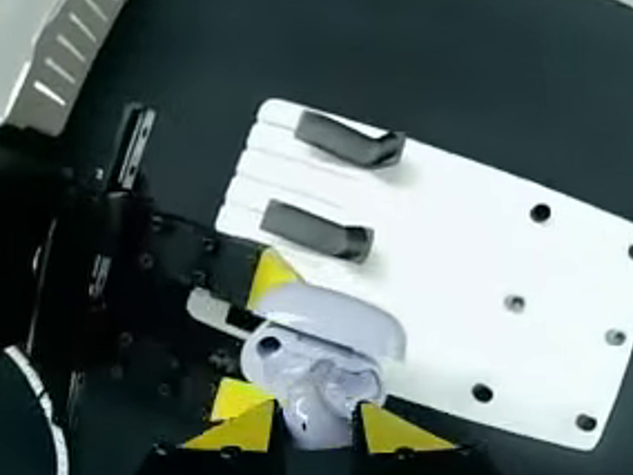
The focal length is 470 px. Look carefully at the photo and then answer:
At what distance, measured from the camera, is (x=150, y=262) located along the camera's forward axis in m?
0.164

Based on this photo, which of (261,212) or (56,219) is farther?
(261,212)

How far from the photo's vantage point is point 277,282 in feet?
0.505

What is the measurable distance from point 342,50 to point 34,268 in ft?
0.848

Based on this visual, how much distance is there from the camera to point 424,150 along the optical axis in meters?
0.300

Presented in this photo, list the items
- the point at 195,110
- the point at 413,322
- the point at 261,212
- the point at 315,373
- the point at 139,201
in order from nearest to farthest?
the point at 315,373
the point at 139,201
the point at 413,322
the point at 261,212
the point at 195,110

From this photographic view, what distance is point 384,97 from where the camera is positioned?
31.6 centimetres

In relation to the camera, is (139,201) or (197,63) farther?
(197,63)

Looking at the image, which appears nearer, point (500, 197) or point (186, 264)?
point (186, 264)

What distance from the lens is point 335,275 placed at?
0.297 m

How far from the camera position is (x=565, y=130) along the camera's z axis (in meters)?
0.296

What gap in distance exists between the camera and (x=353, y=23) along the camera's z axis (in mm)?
327

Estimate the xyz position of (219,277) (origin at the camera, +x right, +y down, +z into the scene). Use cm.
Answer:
(-3.3, 1.4, 16.0)

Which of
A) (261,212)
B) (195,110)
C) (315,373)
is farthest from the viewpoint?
(195,110)

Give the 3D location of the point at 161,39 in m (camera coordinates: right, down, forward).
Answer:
(-0.128, -0.163, 0.348)

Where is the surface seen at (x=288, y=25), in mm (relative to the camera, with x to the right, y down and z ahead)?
(-22, -162, 334)

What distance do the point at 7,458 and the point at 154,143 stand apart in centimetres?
30.7

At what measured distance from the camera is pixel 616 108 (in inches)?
11.51

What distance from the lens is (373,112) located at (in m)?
0.315

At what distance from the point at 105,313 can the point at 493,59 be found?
0.300 meters

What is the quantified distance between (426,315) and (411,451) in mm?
188

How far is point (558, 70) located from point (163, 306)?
1.022ft

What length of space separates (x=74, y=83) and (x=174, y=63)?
9.1cm
